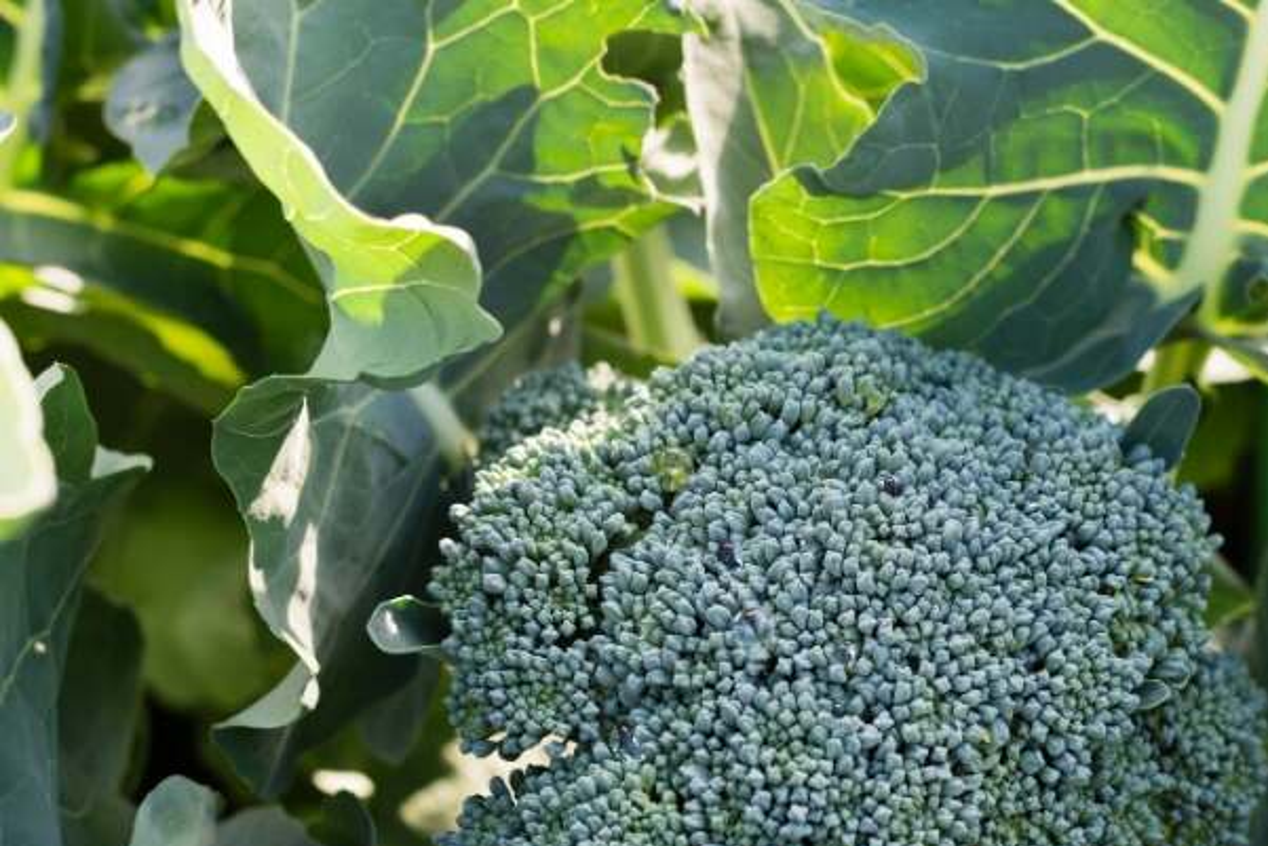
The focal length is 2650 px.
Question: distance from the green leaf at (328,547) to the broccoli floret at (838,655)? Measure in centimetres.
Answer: I get 10.6cm.

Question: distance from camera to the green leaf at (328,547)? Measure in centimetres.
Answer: It's 51.4cm away.

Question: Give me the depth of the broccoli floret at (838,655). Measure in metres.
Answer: Looks like 0.482m.

